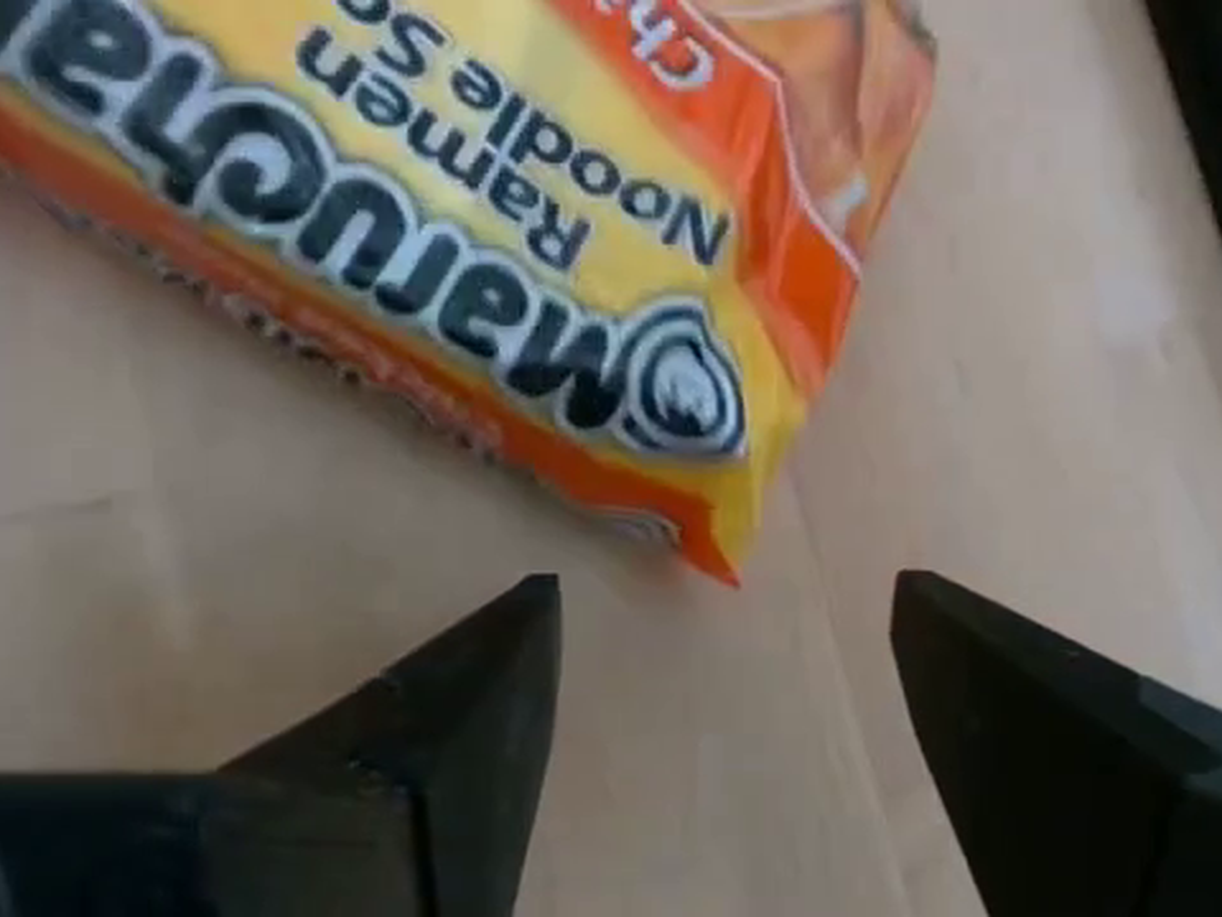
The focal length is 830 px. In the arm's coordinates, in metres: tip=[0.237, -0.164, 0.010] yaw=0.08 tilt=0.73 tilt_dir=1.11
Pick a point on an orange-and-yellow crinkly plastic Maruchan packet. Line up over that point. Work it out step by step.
Orange-and-yellow crinkly plastic Maruchan packet: at (525, 202)
Spot straight below the gripper: (653, 614)
Gap right in the image ≈ -0.032 m
Gap up in the image ≈ 0.045 m
Image right, in the arm's axes = (cos(yaw), sin(yaw)) = (cos(0.08), sin(0.08)) = (0.997, 0.080)
Image up, in the arm's axes = (-sin(yaw), cos(yaw)) = (-0.080, 0.997)
Move = gap right * image right + gap up * image up = -0.032 * (0.997, 0.080) + 0.045 * (-0.080, 0.997) = (-0.036, 0.042) m
Target = tip + move = (0.237, -0.164) + (-0.036, 0.042) = (0.201, -0.122) m
Distance to move = sqrt((-0.036)^2 + 0.042^2) = 0.055 m
Lined up before moving (within 0.02 m)? 0.055 >= 0.02, so no
